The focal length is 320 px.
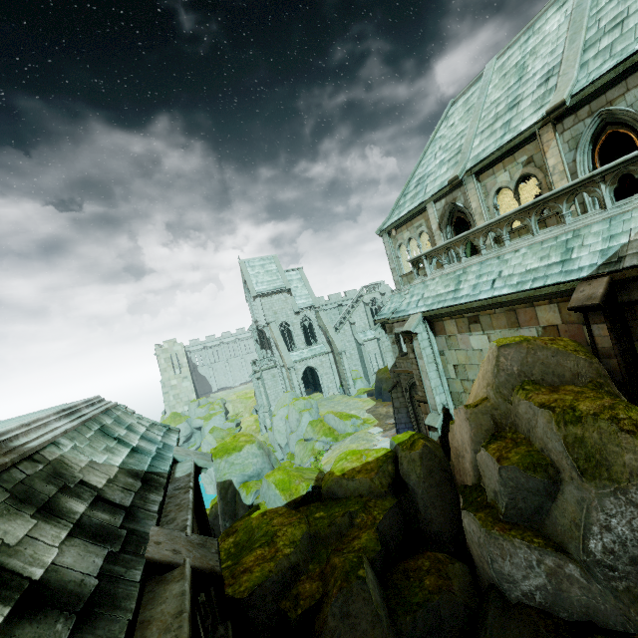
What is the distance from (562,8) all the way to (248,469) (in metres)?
22.7

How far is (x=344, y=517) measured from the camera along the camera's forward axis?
30.5 ft

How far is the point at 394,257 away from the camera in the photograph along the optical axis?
2045cm

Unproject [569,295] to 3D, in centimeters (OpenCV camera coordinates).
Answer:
(683, -64, 870)

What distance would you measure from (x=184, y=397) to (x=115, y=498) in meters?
59.9

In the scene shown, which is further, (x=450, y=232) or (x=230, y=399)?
(x=230, y=399)

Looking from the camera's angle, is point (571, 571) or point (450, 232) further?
point (450, 232)

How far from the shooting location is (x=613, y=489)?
5.50m

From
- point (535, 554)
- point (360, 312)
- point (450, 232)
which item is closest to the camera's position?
point (535, 554)

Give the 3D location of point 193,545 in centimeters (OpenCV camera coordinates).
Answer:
(-148, 268, 377)

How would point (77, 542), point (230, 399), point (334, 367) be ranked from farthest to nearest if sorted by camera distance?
1. point (230, 399)
2. point (334, 367)
3. point (77, 542)

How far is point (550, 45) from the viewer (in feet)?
40.7

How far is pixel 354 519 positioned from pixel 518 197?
43.2 ft

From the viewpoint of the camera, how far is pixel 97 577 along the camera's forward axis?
2730 mm

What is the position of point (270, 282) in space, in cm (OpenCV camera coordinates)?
(-656, -494, 4331)

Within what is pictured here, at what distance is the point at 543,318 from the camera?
377 inches

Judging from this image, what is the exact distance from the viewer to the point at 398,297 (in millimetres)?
20250

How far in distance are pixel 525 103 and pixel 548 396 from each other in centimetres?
1172

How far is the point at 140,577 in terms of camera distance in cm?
297

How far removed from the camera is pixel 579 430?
20.1 feet

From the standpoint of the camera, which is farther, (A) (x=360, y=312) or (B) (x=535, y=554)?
(A) (x=360, y=312)

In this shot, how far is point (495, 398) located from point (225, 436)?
41035 mm

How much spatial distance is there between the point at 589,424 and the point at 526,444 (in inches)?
60.2
